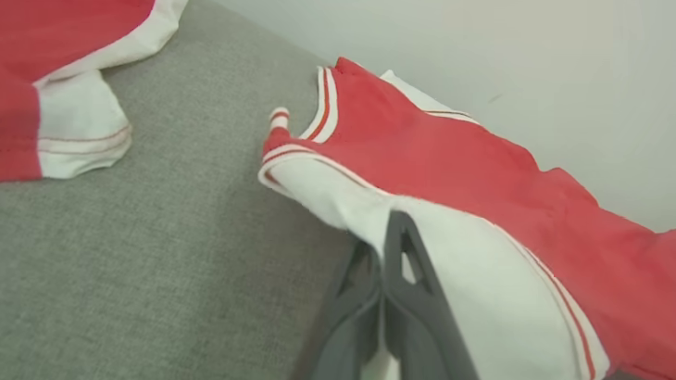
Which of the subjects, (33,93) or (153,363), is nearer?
(153,363)

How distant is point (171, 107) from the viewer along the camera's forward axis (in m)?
0.248

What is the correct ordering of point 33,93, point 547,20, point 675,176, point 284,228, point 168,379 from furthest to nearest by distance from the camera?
1. point 675,176
2. point 547,20
3. point 284,228
4. point 33,93
5. point 168,379

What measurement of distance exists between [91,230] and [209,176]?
0.195ft

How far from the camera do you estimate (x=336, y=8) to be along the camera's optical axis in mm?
526

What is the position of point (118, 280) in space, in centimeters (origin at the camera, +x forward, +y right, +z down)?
(17.2, -8.1, 3.4)

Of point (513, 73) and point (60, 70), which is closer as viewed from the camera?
point (60, 70)

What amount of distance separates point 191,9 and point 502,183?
0.255 m

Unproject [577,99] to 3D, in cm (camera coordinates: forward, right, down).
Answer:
(57.2, 31.6, -12.0)

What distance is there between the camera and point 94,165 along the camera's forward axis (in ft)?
0.648

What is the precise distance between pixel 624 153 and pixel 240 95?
57.4 centimetres

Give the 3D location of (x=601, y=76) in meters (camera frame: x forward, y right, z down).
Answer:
(0.551, 0.336, -0.146)

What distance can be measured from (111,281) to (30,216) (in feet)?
0.128

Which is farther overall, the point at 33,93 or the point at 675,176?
the point at 675,176

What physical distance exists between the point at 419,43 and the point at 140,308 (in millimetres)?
466

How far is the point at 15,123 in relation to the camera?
179mm

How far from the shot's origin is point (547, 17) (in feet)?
1.690

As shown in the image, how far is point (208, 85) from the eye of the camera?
0.914 ft

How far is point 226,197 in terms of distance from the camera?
220mm

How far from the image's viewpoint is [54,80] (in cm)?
19.6

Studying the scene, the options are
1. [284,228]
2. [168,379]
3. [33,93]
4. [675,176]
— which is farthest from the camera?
[675,176]

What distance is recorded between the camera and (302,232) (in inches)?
8.88

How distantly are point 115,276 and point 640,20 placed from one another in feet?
1.980
